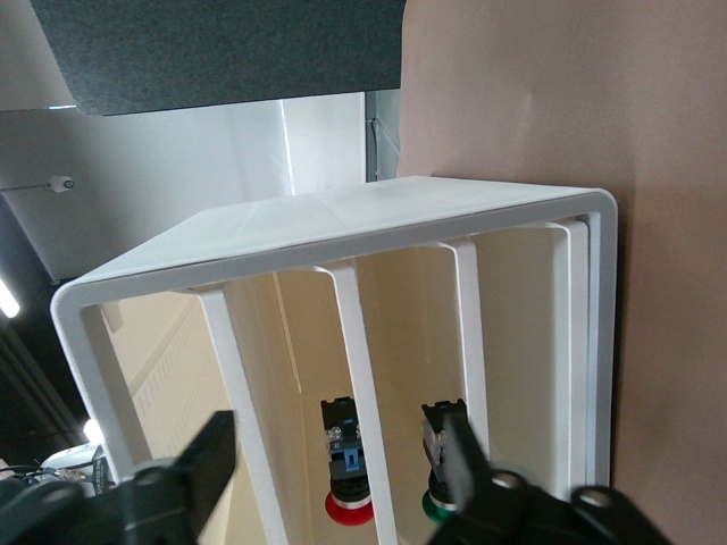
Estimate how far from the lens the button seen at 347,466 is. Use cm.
Maybe 27.6 cm.

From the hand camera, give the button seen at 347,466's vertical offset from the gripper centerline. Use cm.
The button seen at 347,466 is 6.6 cm down.

